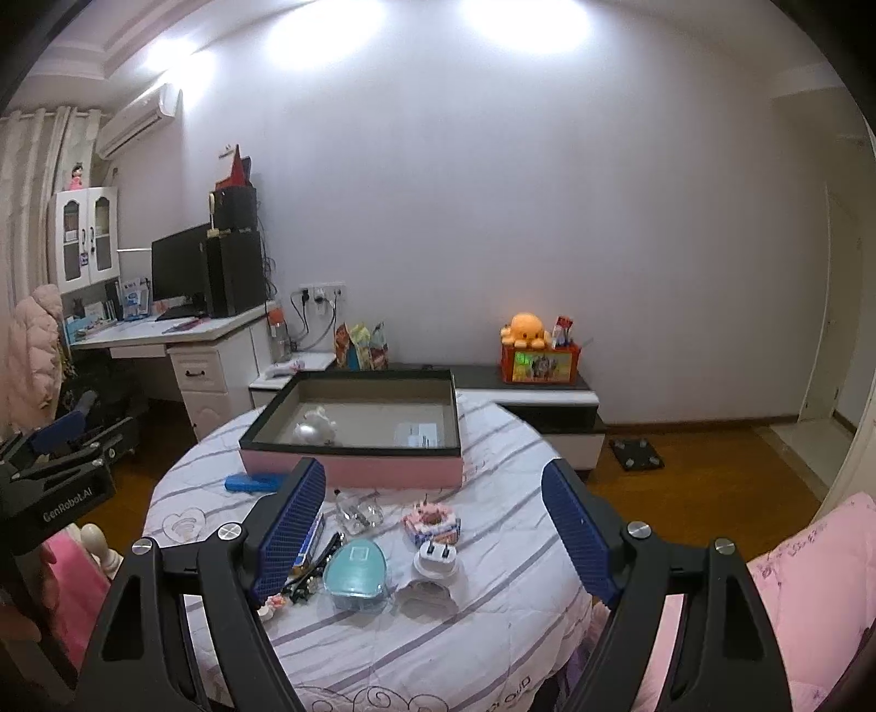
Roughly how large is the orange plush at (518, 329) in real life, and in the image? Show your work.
Physical size ~ 15.1 cm
Edges: (502, 329), (545, 331)
Apparent size = sqrt((545 - 502)**2 + (331 - 329)**2) = 43 px
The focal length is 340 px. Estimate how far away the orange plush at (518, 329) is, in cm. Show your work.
Depth = focal length * physical size / apparent size = 340 * 15.1 / 43 = 119.4 cm
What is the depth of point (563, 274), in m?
1.158
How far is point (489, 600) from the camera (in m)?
0.197
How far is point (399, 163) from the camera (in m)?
1.033
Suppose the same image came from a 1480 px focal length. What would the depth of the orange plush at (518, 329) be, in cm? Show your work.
Depth = focal length * physical size / apparent size = 1480 * 15.1 / 43 = 519.7 cm
